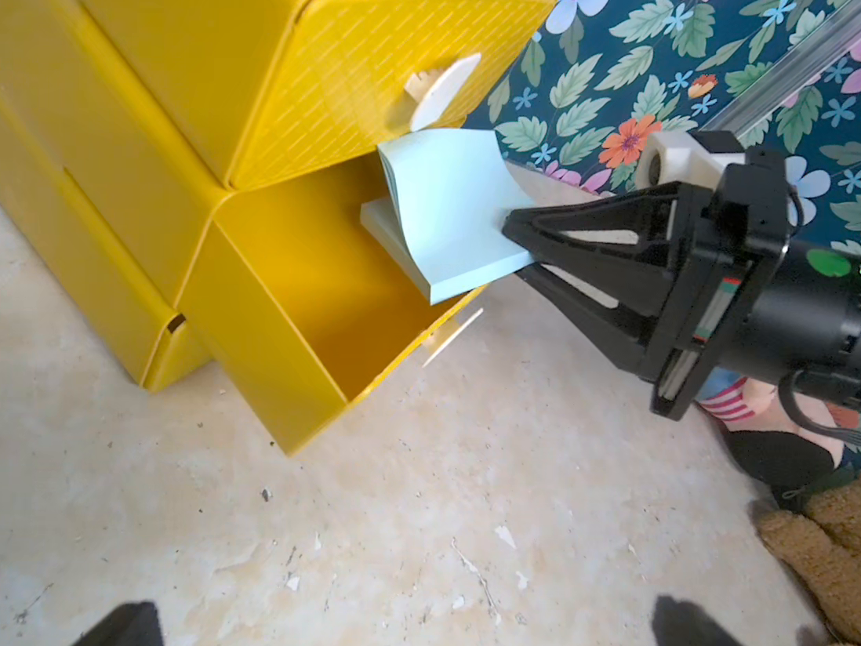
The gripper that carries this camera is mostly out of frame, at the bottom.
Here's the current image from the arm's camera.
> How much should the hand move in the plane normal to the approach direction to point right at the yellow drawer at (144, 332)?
left 12.5 cm / down 2.2 cm
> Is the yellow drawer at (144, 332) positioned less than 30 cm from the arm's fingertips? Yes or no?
yes
